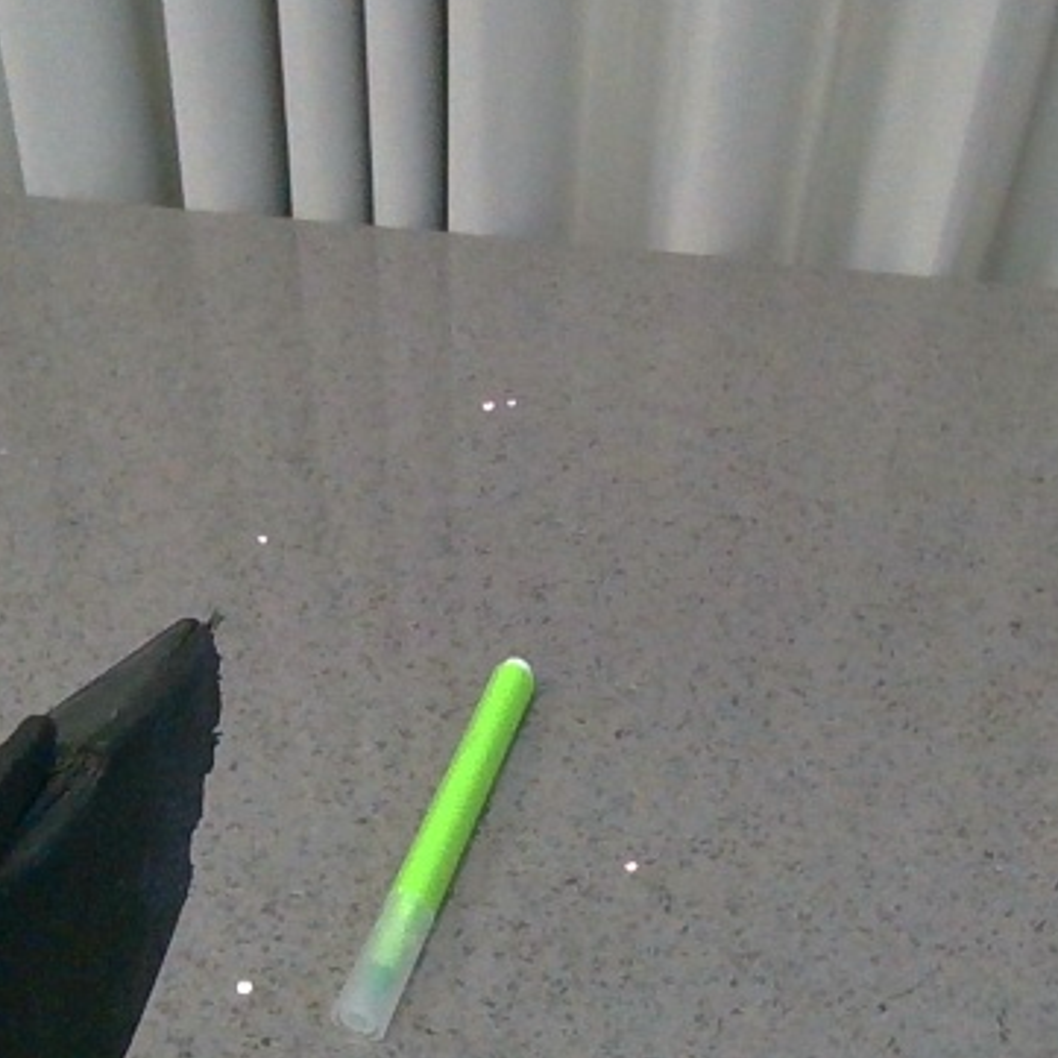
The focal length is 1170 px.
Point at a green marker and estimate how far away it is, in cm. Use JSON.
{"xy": [364, 1006], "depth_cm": 30.7}
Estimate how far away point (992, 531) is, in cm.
49.9
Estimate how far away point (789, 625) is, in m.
0.444
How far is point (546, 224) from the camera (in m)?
0.728
